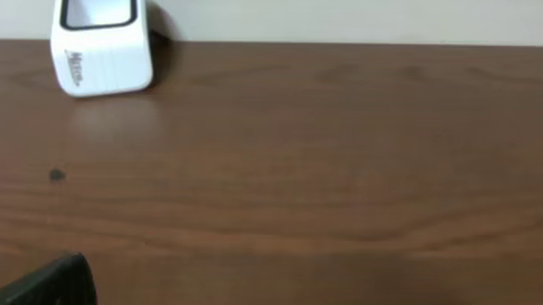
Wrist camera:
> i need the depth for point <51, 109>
Around 499 mm.
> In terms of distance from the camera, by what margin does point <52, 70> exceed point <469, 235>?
Around 248 mm.
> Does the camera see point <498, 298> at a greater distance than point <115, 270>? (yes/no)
No.
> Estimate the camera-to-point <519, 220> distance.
Around 331 mm.
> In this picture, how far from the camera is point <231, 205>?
Around 368 mm.
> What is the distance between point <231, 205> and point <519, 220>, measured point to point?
Around 205 mm.
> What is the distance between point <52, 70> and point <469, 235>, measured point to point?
Around 469 mm.
